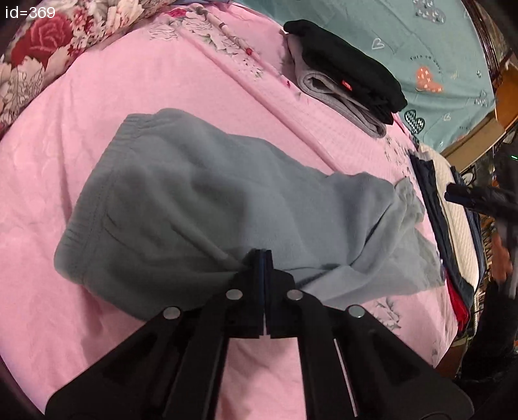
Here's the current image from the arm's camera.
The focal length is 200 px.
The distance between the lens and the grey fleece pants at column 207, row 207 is 11 centimetres.
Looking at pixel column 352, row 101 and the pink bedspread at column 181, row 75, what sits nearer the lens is the pink bedspread at column 181, row 75.
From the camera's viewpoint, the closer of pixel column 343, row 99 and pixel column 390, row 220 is pixel column 390, row 220.
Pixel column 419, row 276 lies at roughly 22 centimetres from the camera.
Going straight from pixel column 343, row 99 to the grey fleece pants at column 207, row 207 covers 34 centimetres.
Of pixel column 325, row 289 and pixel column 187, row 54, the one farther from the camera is pixel column 187, row 54.
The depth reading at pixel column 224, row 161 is 12 centimetres.
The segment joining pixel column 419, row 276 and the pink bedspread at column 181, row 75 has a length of 43 centimetres.
